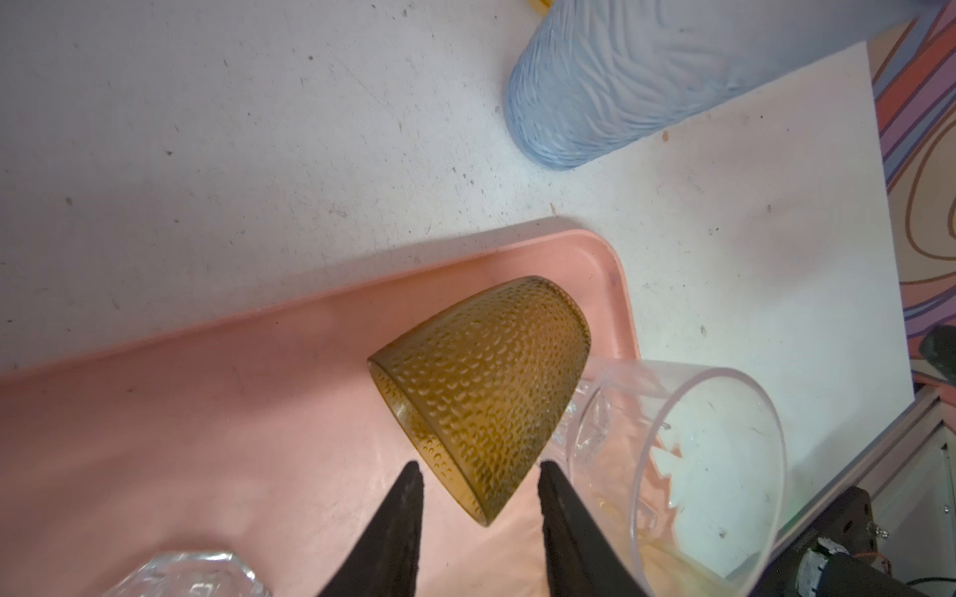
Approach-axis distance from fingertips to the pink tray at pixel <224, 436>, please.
roughly 1.6 in

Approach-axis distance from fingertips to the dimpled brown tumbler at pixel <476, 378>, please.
roughly 0.8 in

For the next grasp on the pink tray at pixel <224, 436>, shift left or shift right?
left

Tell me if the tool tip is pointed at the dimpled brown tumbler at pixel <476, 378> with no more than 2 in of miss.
yes

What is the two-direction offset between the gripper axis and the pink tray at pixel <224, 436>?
left: 4.2 in, down: 1.0 in

